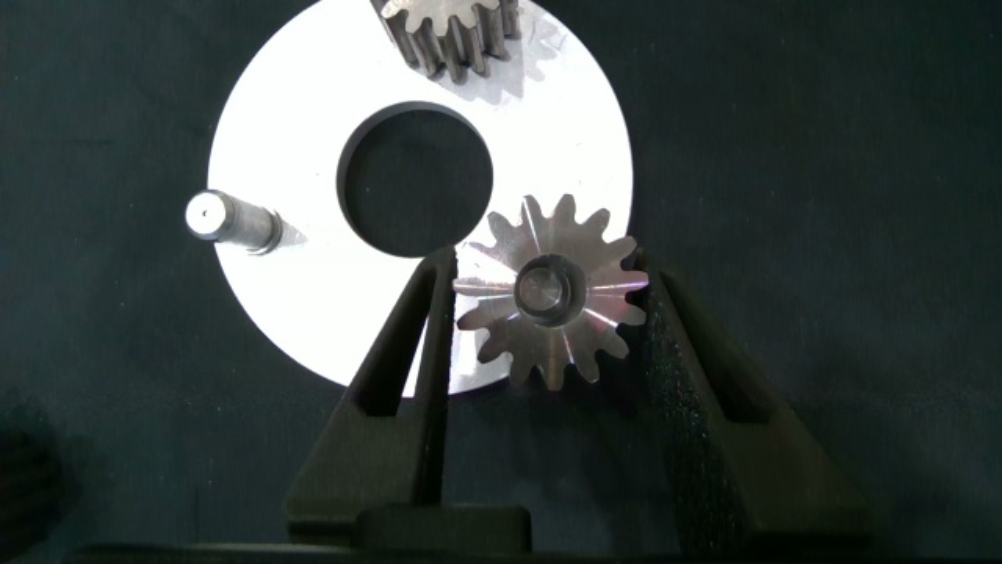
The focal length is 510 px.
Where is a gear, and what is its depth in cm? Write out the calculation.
Pixel: (551, 284)
Edge pixels: (551, 218), (551, 389)
Size in the image = 389 - 218 = 171 px
Real size ≈ 3.7 cm
Distance from the camera = focal length · real size / size in the image = 510 · 3.7 / 171 = 11.0 cm
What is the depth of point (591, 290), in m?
0.110
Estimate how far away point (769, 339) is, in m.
0.161
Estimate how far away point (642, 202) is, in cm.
16.5
